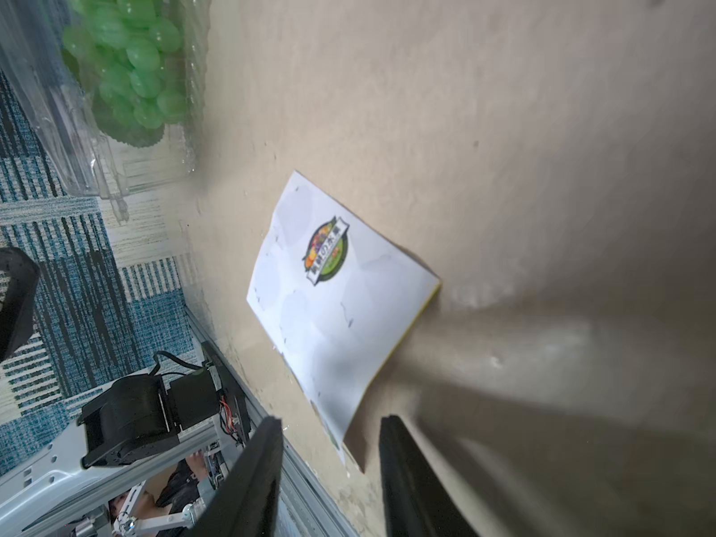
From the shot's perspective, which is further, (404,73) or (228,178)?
(228,178)

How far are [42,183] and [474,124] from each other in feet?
2.46

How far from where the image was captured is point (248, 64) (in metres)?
0.13

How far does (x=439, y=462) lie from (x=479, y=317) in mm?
52

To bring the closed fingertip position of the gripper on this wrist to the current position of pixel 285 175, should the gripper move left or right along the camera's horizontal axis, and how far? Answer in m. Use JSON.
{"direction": "left", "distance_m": 0.024}

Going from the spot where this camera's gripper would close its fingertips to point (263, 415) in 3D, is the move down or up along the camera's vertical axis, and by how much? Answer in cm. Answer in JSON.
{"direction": "down", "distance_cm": 8.2}

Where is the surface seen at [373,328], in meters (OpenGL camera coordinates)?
(0.004, -0.016, -0.090)

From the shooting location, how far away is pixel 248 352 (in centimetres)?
26.7

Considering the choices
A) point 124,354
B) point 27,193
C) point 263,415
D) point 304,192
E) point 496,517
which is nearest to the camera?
point 496,517

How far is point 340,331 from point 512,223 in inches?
2.23

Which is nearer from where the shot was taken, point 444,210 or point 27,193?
point 444,210

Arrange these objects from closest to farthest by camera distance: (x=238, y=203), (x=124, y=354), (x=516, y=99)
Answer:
(x=516, y=99), (x=238, y=203), (x=124, y=354)

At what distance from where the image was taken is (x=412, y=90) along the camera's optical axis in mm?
72

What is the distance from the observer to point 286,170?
12.8cm

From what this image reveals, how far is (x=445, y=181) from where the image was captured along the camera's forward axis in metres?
0.07

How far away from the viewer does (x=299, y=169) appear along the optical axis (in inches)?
4.72

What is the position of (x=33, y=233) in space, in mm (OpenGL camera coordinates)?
(-595, 60, -497)

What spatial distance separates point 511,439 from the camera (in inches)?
2.97

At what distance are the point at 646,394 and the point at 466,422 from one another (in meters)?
0.04

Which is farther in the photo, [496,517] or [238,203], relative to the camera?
[238,203]

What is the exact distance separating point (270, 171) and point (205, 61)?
0.309 feet

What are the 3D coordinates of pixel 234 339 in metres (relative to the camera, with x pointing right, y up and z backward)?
(-0.130, -0.069, -0.304)

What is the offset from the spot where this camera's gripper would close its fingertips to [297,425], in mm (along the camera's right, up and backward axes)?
(-34, -51, -110)

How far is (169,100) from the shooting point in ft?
0.68

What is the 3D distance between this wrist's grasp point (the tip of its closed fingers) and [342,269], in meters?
0.05

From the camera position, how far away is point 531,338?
6.6 centimetres
